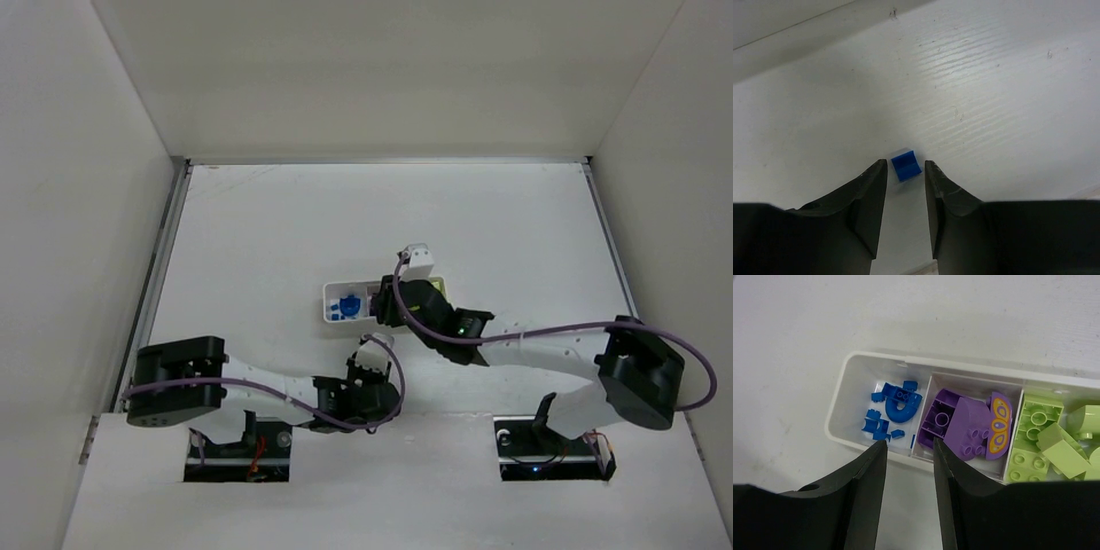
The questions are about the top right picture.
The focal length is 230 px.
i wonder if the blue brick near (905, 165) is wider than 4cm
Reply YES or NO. NO.
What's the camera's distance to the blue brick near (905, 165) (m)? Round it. About 0.15m.
